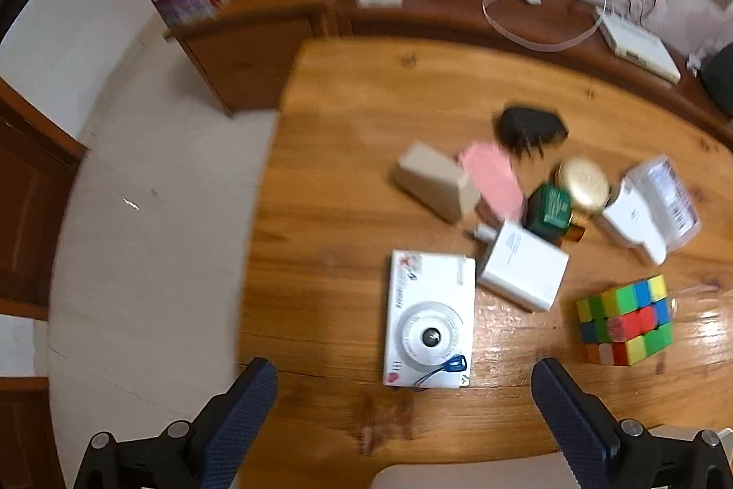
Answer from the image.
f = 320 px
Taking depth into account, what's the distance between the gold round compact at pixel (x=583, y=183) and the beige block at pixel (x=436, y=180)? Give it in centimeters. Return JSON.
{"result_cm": 13.4}

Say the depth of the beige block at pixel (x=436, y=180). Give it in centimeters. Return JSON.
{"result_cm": 21.2}

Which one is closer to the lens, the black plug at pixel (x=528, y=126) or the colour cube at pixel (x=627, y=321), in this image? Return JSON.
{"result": "colour cube"}

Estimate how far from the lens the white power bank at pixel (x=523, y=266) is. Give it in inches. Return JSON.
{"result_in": 8.3}

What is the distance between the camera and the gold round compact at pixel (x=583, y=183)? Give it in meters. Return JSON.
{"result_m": 0.237}

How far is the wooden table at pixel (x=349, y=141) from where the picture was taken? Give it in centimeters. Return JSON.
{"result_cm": 25.1}

